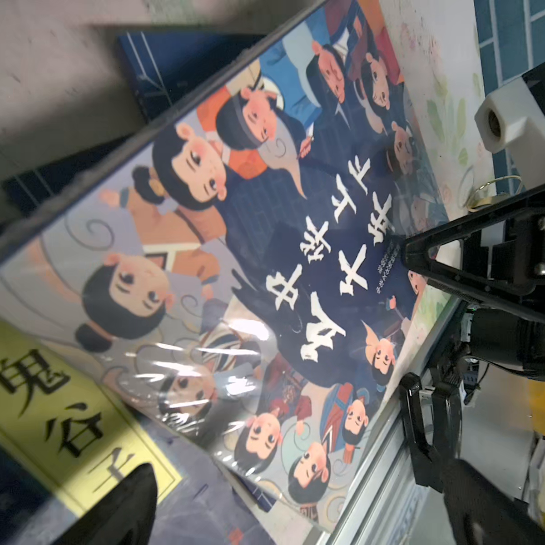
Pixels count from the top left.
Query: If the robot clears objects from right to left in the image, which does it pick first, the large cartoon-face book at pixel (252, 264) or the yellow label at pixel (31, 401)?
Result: The large cartoon-face book.
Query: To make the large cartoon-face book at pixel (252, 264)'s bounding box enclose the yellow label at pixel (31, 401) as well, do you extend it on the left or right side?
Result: Left.
